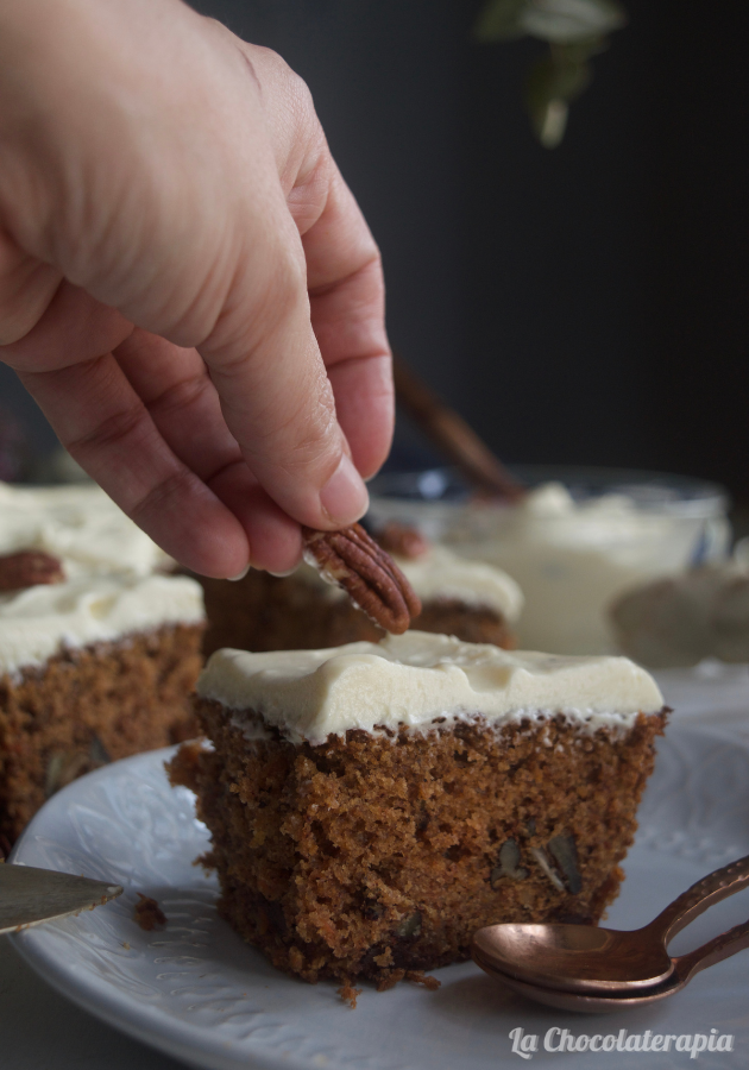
From the camera's point of view, is the glass bowl at (566, 536) more than 20 centimeters away? Answer in JSON. Answer: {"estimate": true}
How far is the spoon bowl at (573, 956) from me, looking through this camera in cm? Answer in JSON. Answer: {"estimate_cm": 24.4}
Please determine how far apart the glass bowl at (566, 536) and the white frosting layer at (422, 685) are. I need it in cm. Answer in JSON. Answer: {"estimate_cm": 23.1}
